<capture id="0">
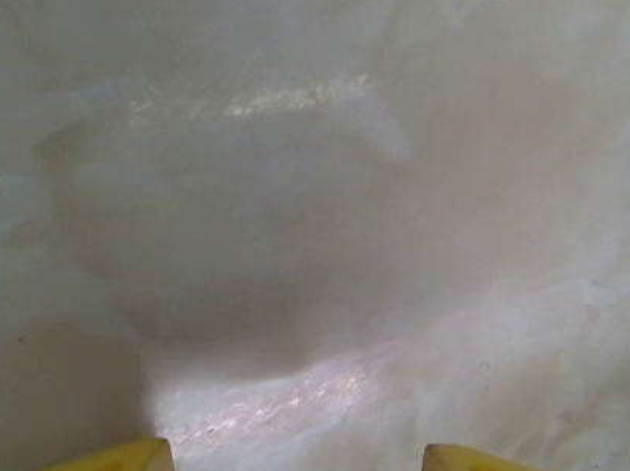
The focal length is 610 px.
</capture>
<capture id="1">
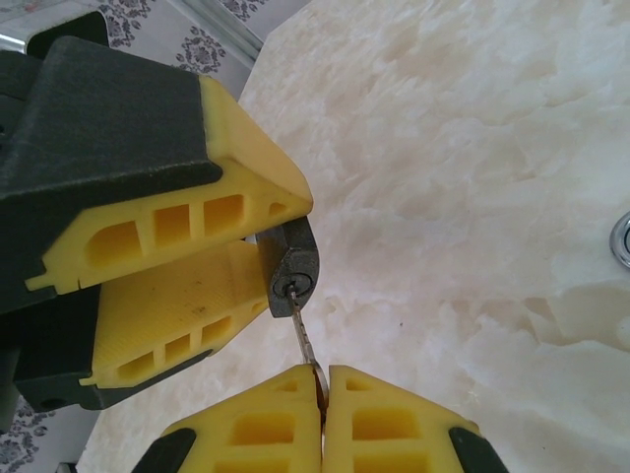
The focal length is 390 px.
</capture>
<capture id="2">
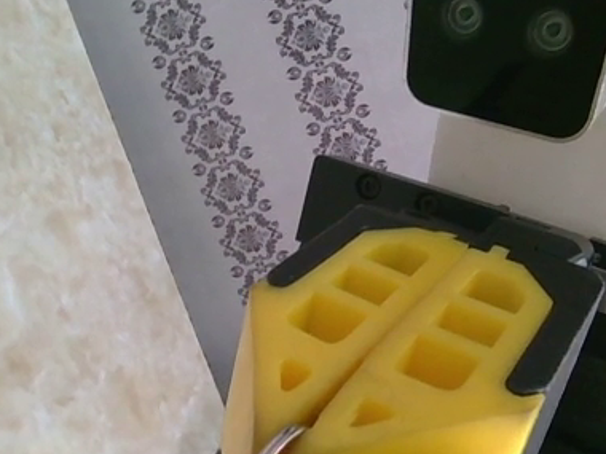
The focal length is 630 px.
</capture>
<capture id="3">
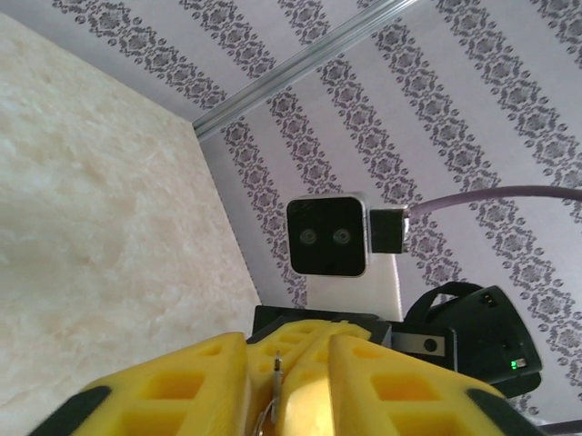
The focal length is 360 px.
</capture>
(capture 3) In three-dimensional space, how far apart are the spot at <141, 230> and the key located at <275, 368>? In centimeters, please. about 43.3 centimeters
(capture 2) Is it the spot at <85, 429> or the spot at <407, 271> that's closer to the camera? the spot at <407, 271>
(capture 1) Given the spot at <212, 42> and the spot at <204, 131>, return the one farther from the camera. the spot at <212, 42>
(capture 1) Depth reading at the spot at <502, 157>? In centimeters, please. about 21.7 centimeters
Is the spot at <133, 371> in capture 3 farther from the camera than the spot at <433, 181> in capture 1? nope
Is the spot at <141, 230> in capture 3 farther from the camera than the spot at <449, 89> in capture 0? yep
